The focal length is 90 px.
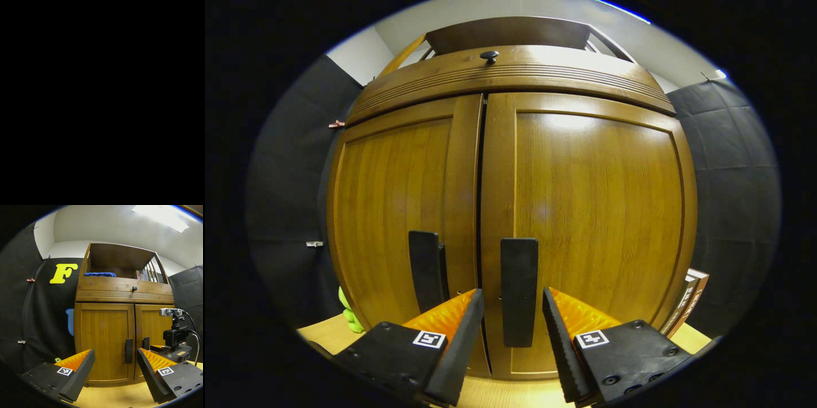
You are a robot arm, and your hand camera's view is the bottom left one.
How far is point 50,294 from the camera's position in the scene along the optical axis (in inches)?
32.28

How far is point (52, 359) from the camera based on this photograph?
673 mm

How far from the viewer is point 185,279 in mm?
850

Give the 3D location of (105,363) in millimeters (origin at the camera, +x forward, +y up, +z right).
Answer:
(351, -304, 8)

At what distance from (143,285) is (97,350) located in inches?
17.58

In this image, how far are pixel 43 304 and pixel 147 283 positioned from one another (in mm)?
919

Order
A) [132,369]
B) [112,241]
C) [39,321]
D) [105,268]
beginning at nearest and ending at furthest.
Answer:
[132,369] < [39,321] < [105,268] < [112,241]

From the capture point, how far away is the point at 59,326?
2.517 ft

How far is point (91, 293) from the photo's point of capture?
16.75 inches

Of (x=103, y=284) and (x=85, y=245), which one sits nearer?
(x=103, y=284)

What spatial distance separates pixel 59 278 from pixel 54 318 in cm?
48.6

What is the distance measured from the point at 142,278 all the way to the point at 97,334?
69.0 cm

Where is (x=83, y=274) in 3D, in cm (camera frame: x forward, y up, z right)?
(50.1, 21.4, -11.4)

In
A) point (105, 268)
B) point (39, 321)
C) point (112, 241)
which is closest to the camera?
point (39, 321)

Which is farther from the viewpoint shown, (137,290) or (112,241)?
(112,241)

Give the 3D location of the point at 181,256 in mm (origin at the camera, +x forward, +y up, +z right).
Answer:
(1428, 1739, 2230)

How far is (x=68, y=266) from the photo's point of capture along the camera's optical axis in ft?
3.112

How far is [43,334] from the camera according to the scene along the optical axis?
0.717 meters

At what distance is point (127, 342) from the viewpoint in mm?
344

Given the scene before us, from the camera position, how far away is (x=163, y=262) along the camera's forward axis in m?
1.703

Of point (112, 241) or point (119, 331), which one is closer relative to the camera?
point (119, 331)

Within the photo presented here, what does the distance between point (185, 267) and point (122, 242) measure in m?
2.380

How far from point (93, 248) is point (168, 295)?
2.438 feet
